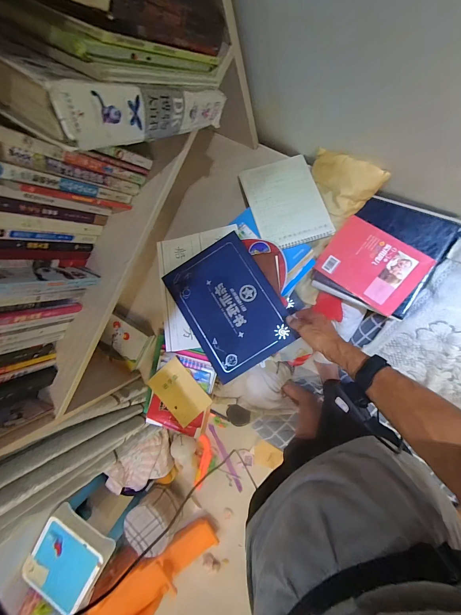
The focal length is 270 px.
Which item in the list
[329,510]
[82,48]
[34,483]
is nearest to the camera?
[82,48]

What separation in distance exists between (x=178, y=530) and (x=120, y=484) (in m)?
0.47

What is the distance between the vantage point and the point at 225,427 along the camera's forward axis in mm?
1803

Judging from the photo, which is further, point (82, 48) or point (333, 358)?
point (333, 358)

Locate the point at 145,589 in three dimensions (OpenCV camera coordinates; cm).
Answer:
(-53.5, 177.7, 170.0)

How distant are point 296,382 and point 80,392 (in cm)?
93.4

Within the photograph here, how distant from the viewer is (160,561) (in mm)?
1654

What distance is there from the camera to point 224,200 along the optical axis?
868 millimetres

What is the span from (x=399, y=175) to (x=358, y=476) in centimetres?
68.7

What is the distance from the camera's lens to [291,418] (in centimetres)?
123.2

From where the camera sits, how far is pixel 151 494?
1.65 m

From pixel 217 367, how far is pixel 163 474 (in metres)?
1.45

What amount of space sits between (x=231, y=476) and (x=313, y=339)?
1677mm

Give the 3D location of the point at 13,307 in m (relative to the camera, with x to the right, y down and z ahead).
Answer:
(-0.347, 0.000, 0.431)

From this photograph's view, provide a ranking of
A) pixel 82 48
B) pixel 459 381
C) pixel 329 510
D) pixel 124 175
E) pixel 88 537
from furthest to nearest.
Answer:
pixel 88 537, pixel 459 381, pixel 124 175, pixel 329 510, pixel 82 48

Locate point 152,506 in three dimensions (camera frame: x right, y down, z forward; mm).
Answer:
(-455, 1160, 1578)

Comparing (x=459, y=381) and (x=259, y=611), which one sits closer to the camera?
(x=259, y=611)

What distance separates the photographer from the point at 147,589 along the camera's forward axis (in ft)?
5.59

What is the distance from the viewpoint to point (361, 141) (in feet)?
2.11

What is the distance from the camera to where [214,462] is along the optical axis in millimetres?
1794

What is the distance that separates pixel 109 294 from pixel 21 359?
0.20 m

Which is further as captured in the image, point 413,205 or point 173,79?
point 413,205

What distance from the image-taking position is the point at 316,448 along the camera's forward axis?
63.9cm
